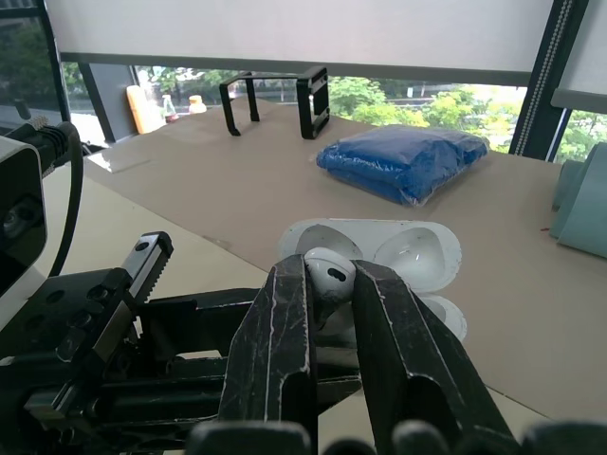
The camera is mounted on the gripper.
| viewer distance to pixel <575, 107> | 0.611 metres |
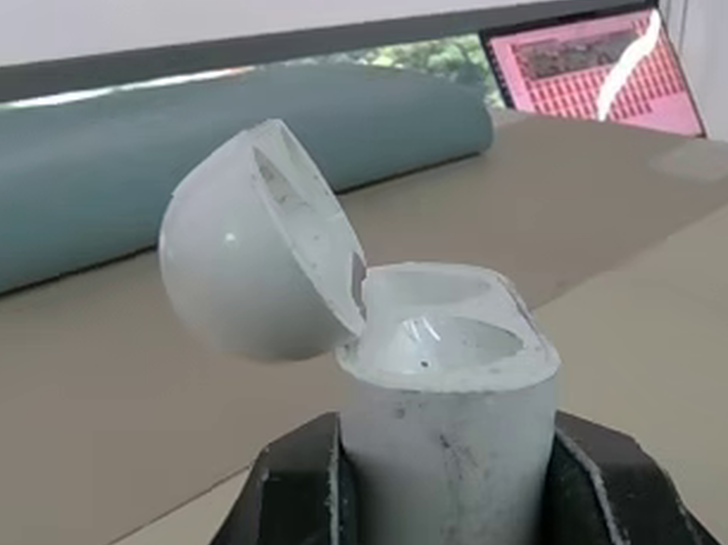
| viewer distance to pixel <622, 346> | 0.356 metres |
